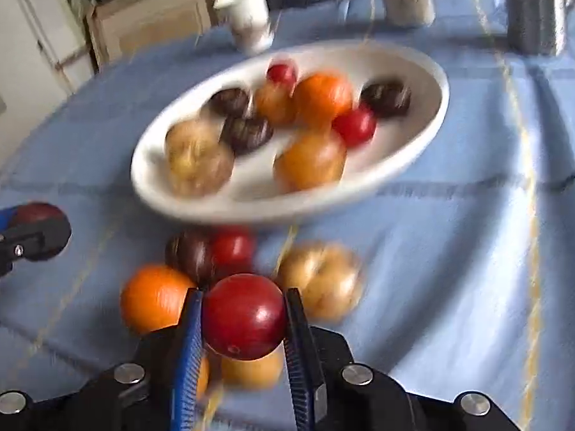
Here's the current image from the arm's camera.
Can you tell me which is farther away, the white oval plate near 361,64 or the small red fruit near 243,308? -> The white oval plate.
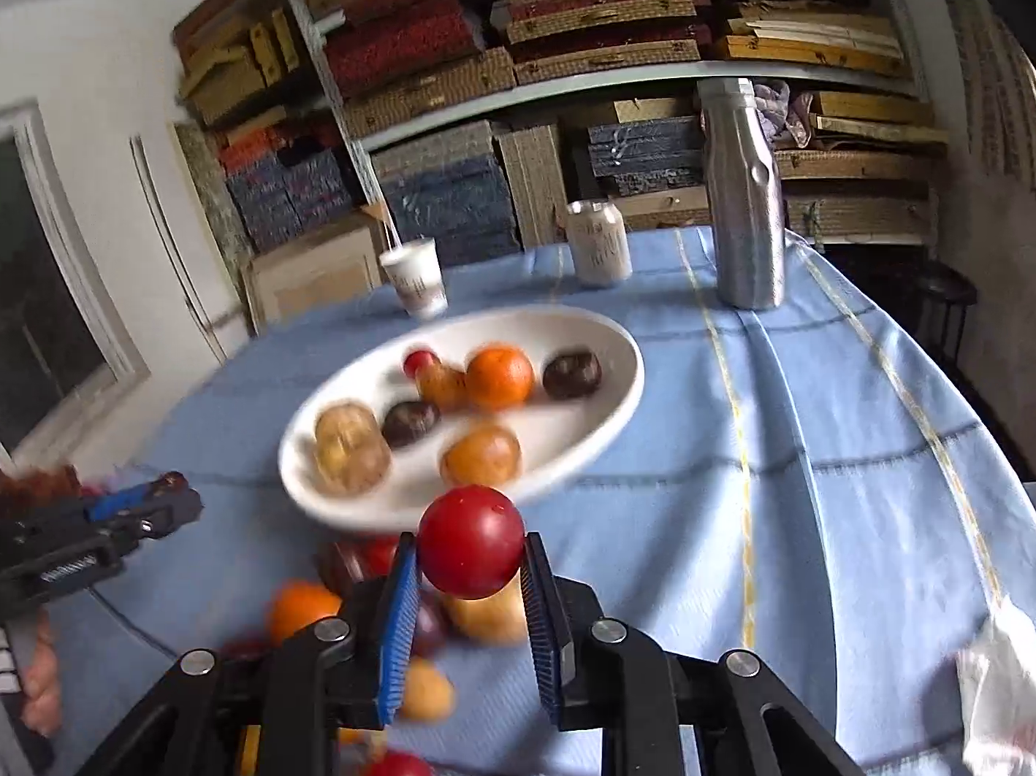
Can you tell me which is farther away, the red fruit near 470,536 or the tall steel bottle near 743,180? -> The tall steel bottle.
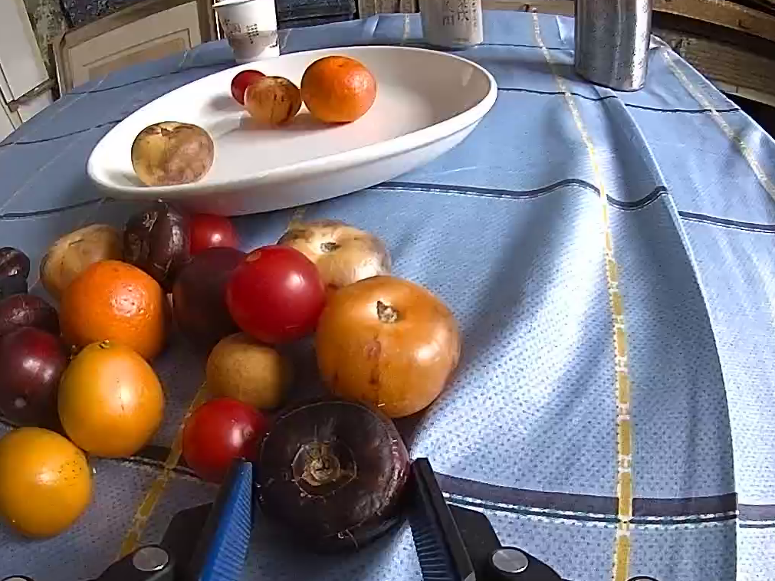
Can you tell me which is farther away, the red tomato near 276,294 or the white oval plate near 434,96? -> The white oval plate.
